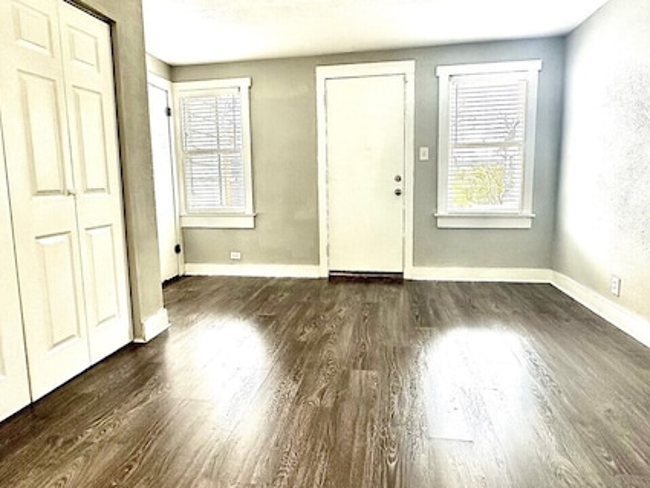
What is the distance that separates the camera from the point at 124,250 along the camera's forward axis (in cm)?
243

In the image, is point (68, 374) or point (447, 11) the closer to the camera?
point (68, 374)

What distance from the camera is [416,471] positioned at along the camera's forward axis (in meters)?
1.41

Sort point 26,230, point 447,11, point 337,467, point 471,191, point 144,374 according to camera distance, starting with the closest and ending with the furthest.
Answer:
1. point 337,467
2. point 26,230
3. point 144,374
4. point 447,11
5. point 471,191

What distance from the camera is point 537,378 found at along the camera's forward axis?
2.02m

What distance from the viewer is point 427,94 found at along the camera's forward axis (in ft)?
12.2

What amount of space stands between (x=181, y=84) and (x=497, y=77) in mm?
3168

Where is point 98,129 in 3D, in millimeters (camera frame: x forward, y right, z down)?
(2189, -1276, -652)

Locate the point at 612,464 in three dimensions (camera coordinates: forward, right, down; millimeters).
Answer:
(1432, 1027, 782)

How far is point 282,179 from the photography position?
13.5 feet

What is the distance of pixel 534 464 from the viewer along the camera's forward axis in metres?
1.44

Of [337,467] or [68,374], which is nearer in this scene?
[337,467]

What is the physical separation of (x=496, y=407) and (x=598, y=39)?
2.80 metres

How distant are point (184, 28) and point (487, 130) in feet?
9.14

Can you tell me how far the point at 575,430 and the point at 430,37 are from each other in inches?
123

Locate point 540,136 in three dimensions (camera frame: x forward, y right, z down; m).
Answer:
(3.57, 1.99, -1.00)

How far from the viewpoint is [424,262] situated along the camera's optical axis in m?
3.97

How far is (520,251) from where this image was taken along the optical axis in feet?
12.4

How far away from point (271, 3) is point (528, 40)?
2.36 m

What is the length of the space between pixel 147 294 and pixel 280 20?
2237mm

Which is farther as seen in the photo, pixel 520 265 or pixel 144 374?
pixel 520 265

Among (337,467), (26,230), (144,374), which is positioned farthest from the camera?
(144,374)

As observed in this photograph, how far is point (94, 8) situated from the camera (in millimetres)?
2080
